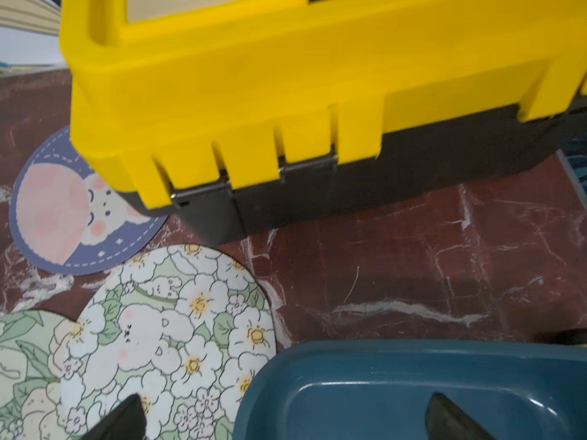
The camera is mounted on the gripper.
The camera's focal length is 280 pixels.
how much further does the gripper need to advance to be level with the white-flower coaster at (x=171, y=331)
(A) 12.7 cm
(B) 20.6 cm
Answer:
A
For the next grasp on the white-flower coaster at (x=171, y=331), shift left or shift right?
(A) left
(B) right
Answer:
A
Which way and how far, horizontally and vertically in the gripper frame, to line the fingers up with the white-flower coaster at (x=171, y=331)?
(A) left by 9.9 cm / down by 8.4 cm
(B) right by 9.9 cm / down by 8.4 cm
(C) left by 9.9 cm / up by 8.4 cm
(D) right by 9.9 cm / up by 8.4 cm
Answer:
A
